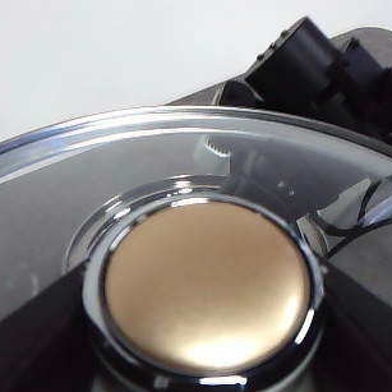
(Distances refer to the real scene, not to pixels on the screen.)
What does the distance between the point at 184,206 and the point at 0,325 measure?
0.037m

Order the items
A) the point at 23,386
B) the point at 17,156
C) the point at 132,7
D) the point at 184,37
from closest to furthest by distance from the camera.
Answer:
the point at 23,386, the point at 17,156, the point at 132,7, the point at 184,37

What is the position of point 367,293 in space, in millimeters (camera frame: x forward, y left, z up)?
(110, -32, -18)

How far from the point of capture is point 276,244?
4.00 inches

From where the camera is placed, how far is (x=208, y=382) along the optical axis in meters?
0.083

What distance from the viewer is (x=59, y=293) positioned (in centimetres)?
11.0

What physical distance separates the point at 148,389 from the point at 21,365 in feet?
0.061

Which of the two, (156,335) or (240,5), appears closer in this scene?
(156,335)

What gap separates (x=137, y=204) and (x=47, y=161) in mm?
31

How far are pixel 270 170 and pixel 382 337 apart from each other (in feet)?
0.314

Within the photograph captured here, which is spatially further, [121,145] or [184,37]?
[184,37]

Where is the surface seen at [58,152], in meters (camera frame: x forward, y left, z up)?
(0.180, 0.043, 0.014)

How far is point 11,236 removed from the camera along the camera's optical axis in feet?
0.563

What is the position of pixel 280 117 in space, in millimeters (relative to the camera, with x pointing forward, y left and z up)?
(186, -27, 25)

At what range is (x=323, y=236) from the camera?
7.06 inches

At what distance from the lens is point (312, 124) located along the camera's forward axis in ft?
0.609

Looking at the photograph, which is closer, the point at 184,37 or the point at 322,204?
the point at 322,204

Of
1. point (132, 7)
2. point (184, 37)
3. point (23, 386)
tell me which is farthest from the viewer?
point (184, 37)

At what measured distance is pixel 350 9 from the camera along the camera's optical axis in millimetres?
1168

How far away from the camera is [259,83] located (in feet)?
1.299

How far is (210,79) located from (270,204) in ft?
2.927

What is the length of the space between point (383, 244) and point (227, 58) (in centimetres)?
91.0

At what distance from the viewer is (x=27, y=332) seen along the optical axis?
0.312 ft
